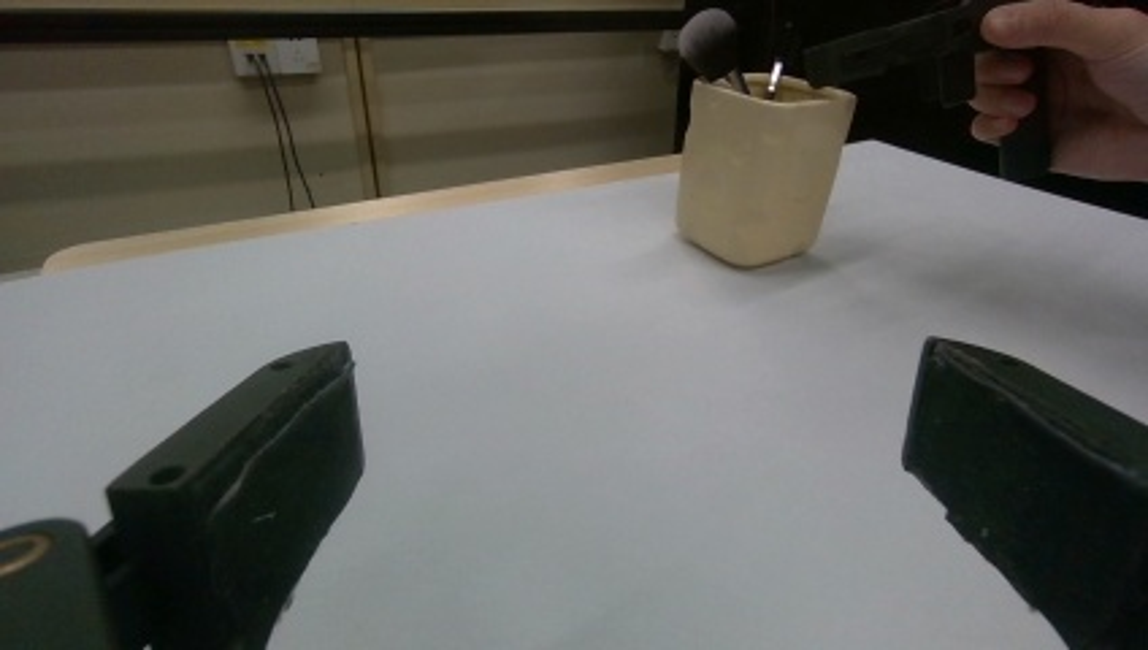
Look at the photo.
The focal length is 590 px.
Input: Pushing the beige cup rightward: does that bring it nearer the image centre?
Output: no
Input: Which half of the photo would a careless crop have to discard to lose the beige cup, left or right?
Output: right
